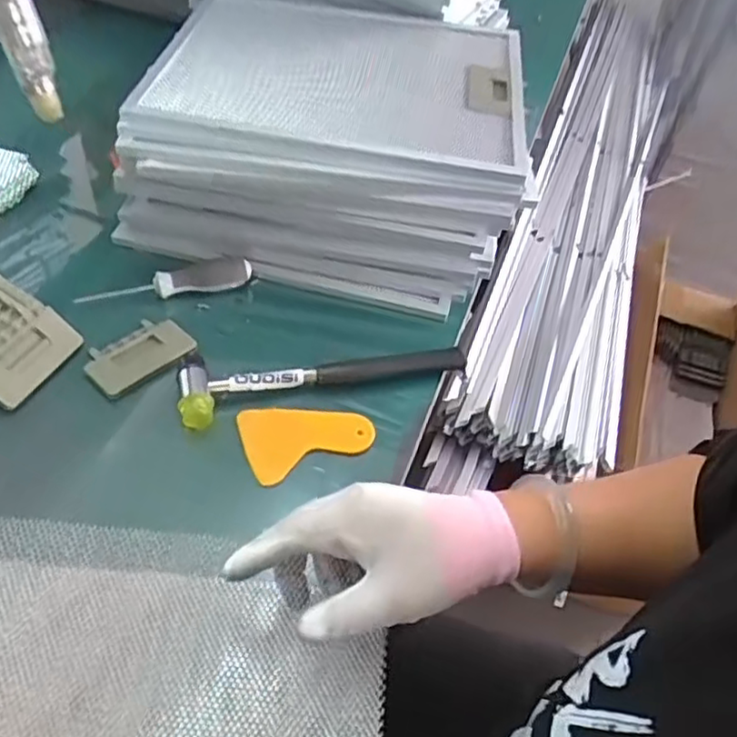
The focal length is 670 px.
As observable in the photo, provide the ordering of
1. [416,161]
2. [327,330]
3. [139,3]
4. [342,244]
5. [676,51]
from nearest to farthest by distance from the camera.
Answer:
[416,161], [342,244], [327,330], [139,3], [676,51]

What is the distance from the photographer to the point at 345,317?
2.221ft

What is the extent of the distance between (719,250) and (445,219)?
44.51 inches

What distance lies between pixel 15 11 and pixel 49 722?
0.36 meters

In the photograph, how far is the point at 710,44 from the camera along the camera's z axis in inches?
53.06

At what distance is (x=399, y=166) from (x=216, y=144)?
15.2cm

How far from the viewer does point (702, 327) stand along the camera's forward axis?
1.19 m

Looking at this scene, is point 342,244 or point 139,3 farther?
point 139,3

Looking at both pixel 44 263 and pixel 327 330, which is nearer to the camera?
pixel 327 330

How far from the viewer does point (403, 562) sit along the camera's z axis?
1.213 ft

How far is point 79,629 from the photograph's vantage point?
1.301 feet

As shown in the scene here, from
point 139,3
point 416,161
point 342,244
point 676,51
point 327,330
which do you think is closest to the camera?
point 416,161

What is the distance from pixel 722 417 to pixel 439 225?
2.678 ft

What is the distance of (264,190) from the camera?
0.58 metres

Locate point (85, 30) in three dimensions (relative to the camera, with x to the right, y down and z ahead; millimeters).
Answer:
(-462, -552, 1092)

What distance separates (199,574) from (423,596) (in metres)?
0.14

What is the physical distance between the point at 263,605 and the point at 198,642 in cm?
4.4

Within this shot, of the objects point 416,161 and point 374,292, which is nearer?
point 416,161

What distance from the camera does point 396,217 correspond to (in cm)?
58.0

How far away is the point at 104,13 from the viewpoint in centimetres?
104.7

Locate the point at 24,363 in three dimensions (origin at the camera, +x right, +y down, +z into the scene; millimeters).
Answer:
(-272, -4, 528)

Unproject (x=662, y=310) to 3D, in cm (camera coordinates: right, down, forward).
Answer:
(51.0, -10.1, 115.7)

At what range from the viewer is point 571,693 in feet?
0.96
